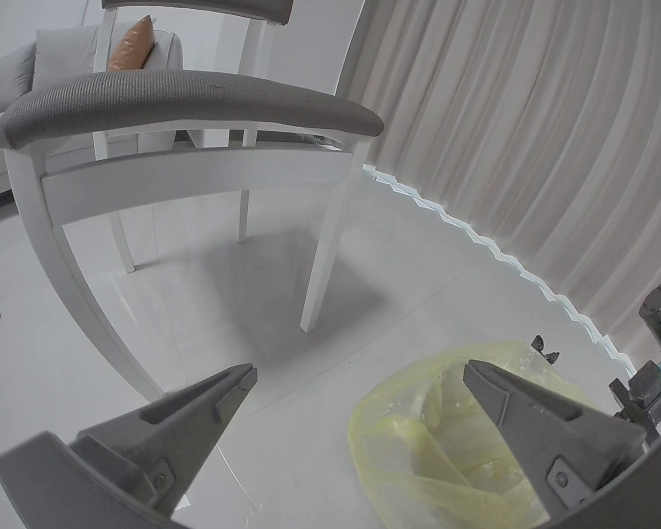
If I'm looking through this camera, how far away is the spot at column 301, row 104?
0.17 m
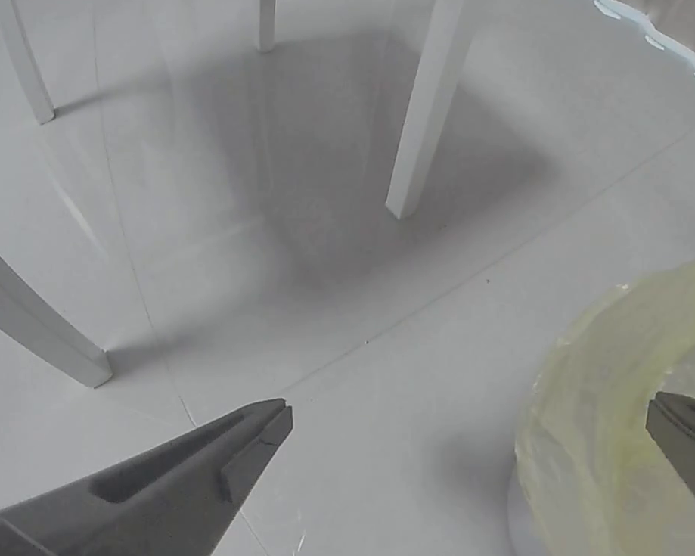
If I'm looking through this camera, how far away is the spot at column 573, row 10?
0.86 m
